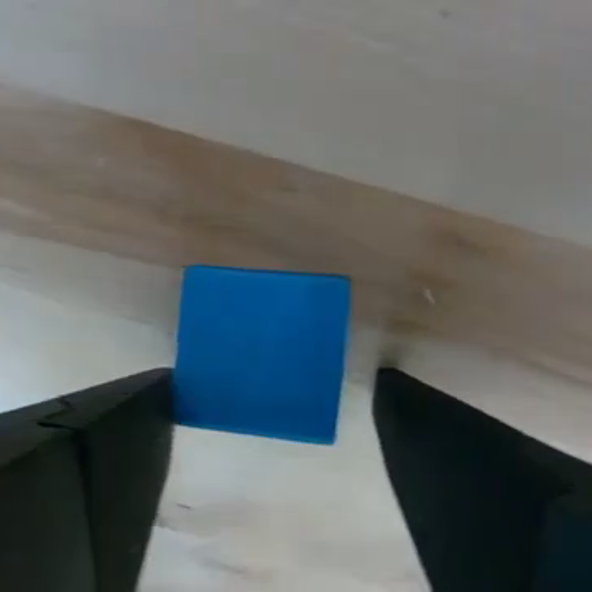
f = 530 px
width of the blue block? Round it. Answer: Roughly 0.03 meters
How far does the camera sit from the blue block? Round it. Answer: Roughly 0.10 meters
